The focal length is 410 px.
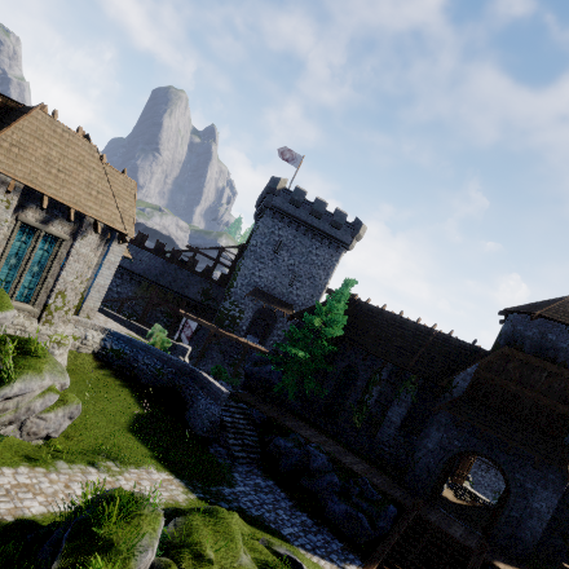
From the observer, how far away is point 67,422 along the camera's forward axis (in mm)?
13849

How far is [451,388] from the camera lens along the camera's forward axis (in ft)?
71.5

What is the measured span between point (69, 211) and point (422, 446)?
20.9m

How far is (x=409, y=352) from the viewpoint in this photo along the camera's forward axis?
26676 mm

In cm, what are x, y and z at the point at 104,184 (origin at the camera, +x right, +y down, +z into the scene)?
(-881, -474, 2039)

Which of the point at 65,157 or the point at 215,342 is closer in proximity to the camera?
the point at 65,157

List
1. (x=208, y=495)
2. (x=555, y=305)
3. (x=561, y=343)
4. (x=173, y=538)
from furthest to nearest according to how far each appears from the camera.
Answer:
(x=555, y=305) > (x=561, y=343) > (x=208, y=495) > (x=173, y=538)

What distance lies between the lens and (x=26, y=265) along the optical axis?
58.9 ft

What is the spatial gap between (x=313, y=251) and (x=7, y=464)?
127 feet

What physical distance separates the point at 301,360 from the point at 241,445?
779 cm

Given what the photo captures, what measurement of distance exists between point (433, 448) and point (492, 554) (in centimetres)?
518

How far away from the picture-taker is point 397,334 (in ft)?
91.7

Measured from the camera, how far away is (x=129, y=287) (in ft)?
147

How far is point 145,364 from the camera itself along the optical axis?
75.8 ft

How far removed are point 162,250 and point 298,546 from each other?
36.9 m

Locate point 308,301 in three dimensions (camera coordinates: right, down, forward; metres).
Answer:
(2.59, 2.22, 46.72)

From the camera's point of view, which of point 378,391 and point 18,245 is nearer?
point 18,245

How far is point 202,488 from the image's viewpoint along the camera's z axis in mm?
15565

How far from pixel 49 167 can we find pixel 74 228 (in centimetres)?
272

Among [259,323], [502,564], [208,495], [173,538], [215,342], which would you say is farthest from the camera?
[259,323]

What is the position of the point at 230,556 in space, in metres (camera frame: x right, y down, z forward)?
(-1.52, 7.69, 10.81)

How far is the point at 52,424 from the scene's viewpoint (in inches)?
523
